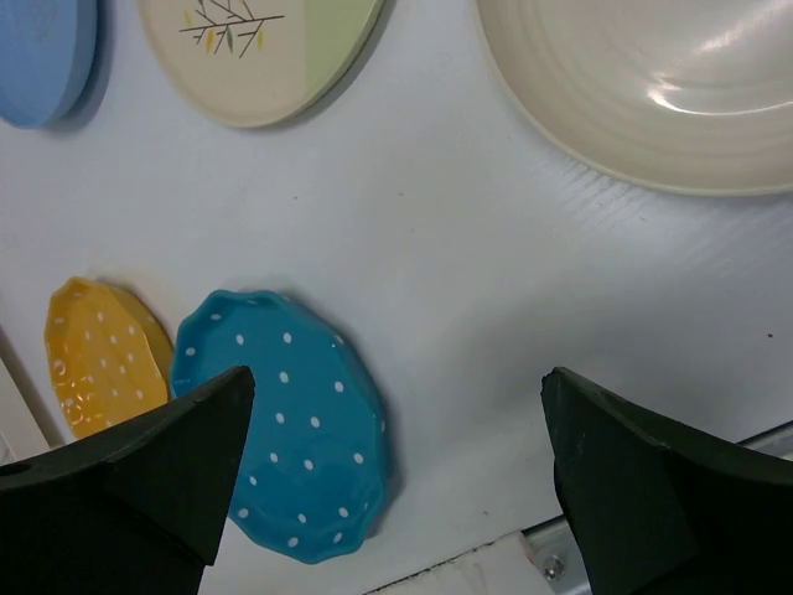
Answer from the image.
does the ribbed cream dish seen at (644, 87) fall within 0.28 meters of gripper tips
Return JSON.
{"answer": true}
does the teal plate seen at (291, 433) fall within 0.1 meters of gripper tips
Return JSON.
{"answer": false}
